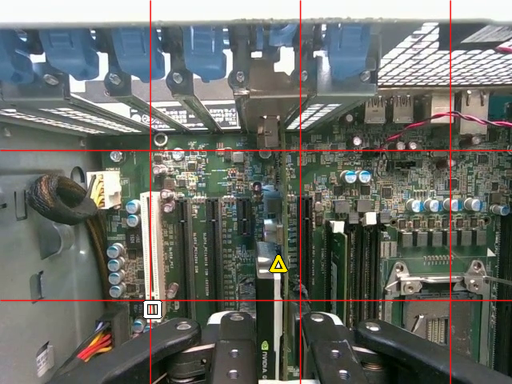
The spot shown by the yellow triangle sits 0.15 meters from the camera.
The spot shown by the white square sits 0.21 meters from the camera.
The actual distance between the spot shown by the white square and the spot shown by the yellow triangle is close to 0.11 meters.
